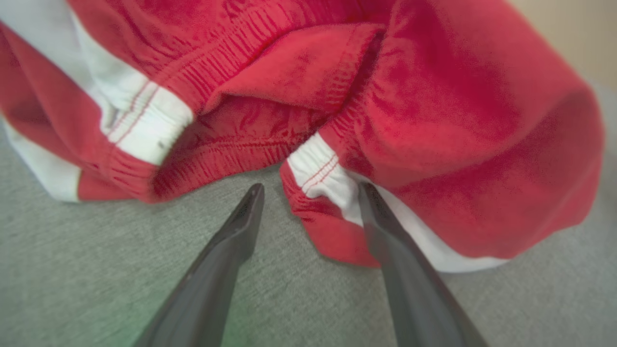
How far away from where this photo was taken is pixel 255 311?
0.084 m

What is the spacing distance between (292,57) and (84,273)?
0.364 ft

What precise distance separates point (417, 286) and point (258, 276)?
57 mm

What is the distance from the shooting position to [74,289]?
3.03 inches

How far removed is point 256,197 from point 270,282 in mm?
34

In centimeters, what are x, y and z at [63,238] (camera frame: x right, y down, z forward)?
(-9.6, 2.1, 8.6)

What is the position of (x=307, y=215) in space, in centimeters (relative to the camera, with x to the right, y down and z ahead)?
(-0.1, 1.4, 10.4)

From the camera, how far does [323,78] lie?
0.089m

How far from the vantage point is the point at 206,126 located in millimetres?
102

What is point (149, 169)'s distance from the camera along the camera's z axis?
0.286 ft

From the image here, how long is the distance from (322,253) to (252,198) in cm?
3.7

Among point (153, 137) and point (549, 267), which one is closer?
point (153, 137)

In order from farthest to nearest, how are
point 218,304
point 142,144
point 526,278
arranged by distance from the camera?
point 526,278 → point 142,144 → point 218,304

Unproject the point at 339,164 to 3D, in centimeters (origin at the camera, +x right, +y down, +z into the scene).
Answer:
(1.3, -0.9, 10.1)

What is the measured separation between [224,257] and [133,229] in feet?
0.170

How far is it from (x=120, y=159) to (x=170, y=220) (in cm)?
3.0

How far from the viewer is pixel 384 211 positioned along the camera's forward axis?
0.086m

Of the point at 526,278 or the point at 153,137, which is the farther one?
the point at 526,278

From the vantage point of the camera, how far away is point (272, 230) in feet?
0.335

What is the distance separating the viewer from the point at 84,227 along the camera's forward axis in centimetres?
9.0

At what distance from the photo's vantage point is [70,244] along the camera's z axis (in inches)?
3.36

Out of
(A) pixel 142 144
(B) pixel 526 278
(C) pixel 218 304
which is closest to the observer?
(C) pixel 218 304

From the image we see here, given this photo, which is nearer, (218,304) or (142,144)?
(218,304)
